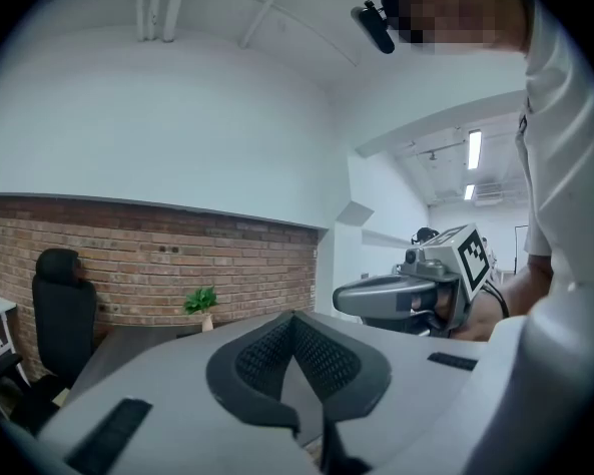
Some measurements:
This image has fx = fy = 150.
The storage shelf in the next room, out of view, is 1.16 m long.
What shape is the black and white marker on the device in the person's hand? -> Square
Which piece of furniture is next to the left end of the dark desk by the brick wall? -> A black office chair
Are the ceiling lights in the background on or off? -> The ceiling lights are on.
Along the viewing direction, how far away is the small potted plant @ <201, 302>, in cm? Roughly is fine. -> 59 cm
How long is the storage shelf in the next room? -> The storage shelf in the next room is 1.16 m long.
